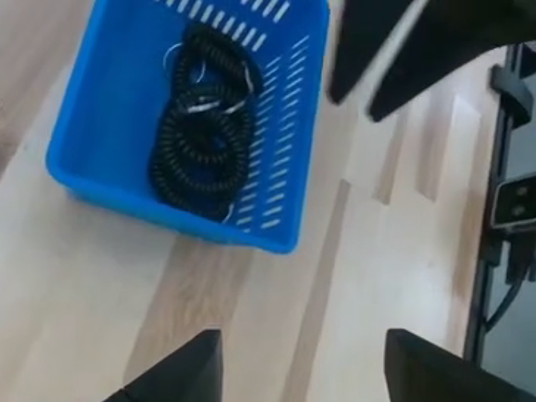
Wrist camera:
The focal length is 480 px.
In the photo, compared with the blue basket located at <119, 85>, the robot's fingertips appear lower.
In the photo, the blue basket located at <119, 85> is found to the left of the gripper.
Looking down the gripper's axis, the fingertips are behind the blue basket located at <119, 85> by 0.178 meters.
